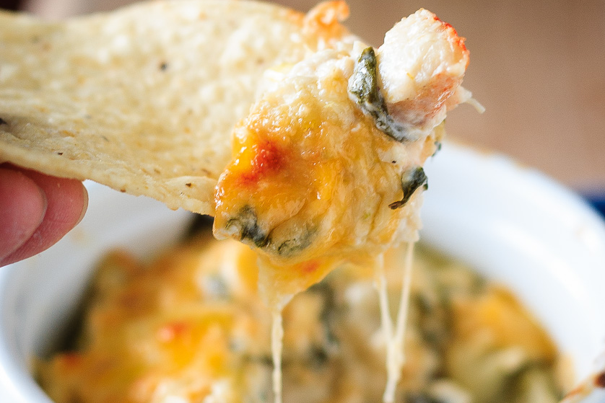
**Where along the depth axis is the cheesy dip near <334, 365>, counting from the camera in cm?**
23.3

